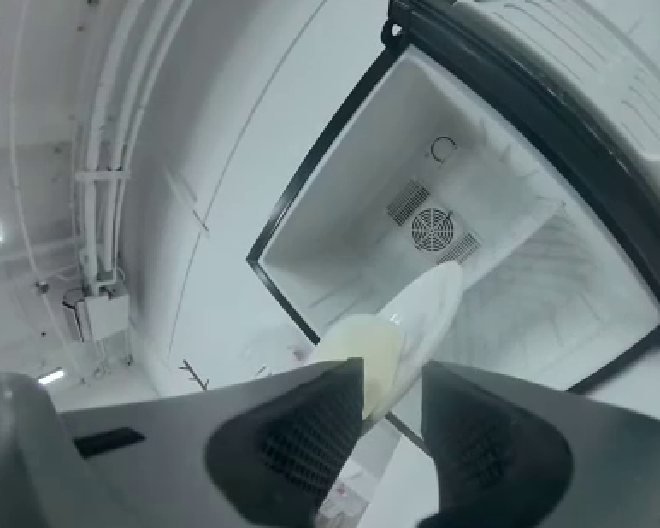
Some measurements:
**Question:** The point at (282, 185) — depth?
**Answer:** about 124.6 cm

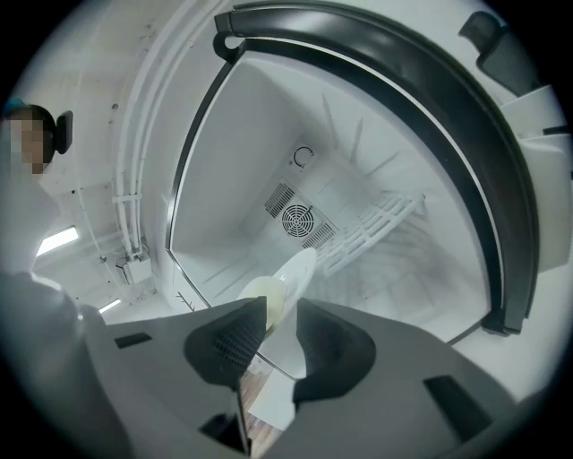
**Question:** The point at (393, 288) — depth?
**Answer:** about 22.2 cm

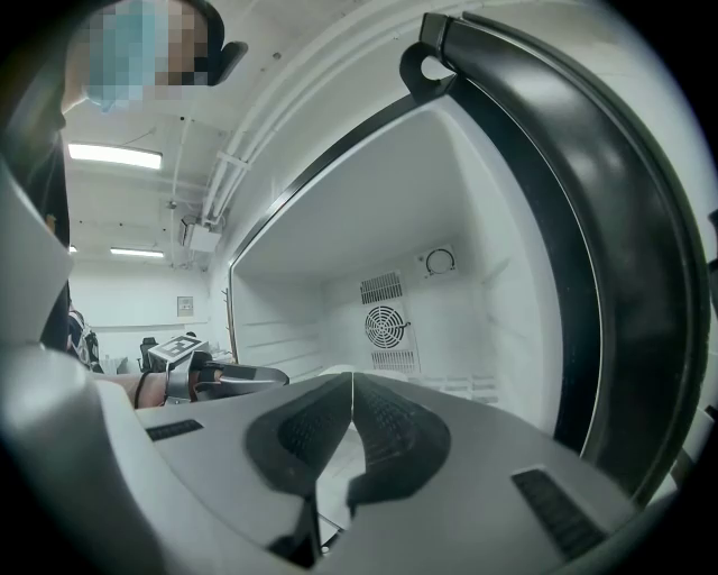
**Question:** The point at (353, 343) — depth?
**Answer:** about 35.7 cm

